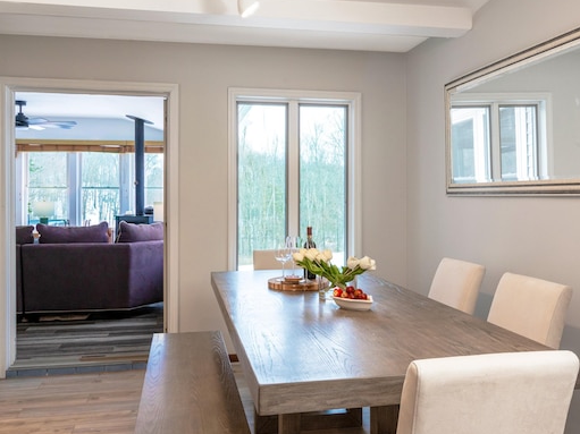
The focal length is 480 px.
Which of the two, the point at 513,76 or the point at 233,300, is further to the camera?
the point at 513,76

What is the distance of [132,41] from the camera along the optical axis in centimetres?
361

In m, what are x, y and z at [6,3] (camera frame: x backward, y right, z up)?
(-2.65, -1.57, 1.18)

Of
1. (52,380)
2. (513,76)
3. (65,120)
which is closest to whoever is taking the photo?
(513,76)

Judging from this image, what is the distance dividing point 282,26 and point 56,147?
23.5ft

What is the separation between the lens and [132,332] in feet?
14.5

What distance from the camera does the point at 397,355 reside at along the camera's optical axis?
1428 millimetres

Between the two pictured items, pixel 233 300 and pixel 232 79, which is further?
pixel 232 79

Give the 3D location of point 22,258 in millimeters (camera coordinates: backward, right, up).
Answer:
(-4718, -2640, -414)

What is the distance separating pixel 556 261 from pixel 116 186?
823cm

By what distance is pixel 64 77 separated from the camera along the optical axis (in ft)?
11.6

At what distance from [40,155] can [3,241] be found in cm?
625

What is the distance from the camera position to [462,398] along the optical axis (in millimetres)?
1058

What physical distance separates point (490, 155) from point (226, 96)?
1.98 m

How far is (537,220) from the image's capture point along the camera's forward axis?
2551mm

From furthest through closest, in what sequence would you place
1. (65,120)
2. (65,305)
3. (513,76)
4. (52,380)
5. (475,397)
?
(65,120) → (65,305) → (52,380) → (513,76) → (475,397)

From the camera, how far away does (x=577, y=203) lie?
2.27 meters

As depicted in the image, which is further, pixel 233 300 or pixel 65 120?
pixel 65 120

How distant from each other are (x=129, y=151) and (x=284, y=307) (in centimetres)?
782

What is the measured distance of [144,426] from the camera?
164cm

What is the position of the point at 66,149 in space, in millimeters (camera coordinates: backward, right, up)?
(-8877, -4138, 1259)

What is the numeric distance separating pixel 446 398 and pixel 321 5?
2553mm

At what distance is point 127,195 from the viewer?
9197 mm
